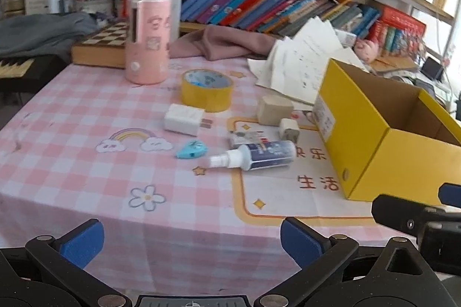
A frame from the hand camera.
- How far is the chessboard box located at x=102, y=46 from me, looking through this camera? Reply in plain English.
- From the viewpoint of this photo, the chessboard box located at x=102, y=46 is 542 mm away.
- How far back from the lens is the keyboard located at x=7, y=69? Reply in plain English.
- The z-distance from the camera to the keyboard located at x=7, y=69 is 524 mm.
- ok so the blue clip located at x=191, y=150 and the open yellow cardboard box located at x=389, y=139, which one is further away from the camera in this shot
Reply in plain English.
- Ranking the blue clip located at x=191, y=150 and the open yellow cardboard box located at x=389, y=139 by depth, the farther comes out as the blue clip.
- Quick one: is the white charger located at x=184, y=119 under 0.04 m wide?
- No
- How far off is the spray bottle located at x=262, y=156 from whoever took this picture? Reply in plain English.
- The depth of the spray bottle located at x=262, y=156 is 339 mm.
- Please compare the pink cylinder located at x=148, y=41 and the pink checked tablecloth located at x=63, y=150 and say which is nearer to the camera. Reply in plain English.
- For the pink cylinder located at x=148, y=41 versus the pink checked tablecloth located at x=63, y=150, closer to the camera is the pink checked tablecloth.
